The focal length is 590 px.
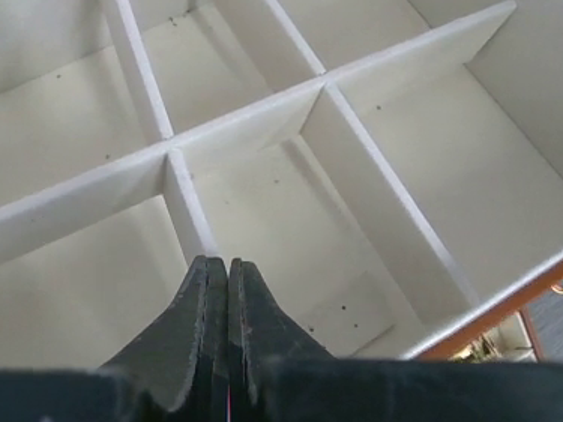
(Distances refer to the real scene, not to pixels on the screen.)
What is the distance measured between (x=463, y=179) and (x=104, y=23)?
149 millimetres

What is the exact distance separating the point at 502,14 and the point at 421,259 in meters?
0.097

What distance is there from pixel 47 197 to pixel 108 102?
0.260 ft

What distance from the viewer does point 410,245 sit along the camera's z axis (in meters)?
0.179

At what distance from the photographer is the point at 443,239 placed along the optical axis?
0.714 ft

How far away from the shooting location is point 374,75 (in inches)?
7.70

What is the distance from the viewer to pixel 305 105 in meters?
0.187

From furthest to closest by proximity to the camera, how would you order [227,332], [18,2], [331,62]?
[331,62] > [18,2] > [227,332]

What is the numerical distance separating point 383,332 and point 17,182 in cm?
14.1

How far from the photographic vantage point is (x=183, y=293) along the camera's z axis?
0.373 feet

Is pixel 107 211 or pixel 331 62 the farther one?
pixel 331 62

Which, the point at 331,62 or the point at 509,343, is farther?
the point at 509,343

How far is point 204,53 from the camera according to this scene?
240 millimetres

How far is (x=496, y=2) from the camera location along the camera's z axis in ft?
0.716

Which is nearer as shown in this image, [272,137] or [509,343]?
[272,137]

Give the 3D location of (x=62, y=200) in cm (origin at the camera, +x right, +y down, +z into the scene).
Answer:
(-6.1, -0.3, 16.0)

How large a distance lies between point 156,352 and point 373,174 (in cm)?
10.9

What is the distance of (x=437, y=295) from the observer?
178 millimetres

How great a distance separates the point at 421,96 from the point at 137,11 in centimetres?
11.8

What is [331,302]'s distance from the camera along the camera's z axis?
20.2cm

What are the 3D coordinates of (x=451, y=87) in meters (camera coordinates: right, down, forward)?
(0.068, -0.050, 0.242)

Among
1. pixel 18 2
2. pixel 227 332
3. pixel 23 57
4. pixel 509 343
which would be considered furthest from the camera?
pixel 509 343

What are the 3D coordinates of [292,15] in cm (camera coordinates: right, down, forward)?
(0.4, -8.3, 25.1)
